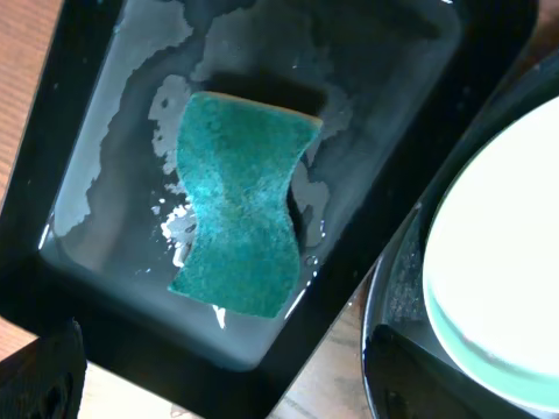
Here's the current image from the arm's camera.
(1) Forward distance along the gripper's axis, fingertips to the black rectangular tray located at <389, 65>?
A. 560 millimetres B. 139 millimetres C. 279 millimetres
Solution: B
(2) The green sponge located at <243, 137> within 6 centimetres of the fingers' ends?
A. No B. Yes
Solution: A
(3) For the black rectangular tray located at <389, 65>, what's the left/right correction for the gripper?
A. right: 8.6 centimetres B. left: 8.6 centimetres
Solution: A
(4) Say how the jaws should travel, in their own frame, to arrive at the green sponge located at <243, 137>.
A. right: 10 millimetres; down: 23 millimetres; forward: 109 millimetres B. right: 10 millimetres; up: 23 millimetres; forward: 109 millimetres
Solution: B
